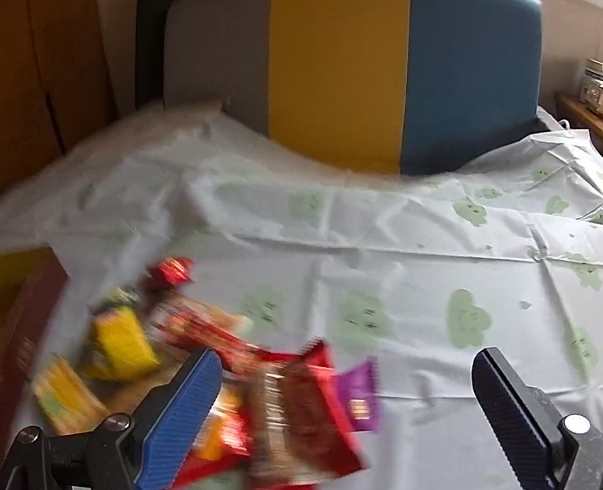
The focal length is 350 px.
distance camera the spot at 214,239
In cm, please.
39.0 centimeters
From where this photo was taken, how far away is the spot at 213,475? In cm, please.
20.5 centimeters
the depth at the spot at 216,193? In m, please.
0.479 meters
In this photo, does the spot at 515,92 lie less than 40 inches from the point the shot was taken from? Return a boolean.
True
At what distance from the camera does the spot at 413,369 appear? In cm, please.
26.5 centimeters
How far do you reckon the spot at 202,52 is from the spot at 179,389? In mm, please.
1066 millimeters
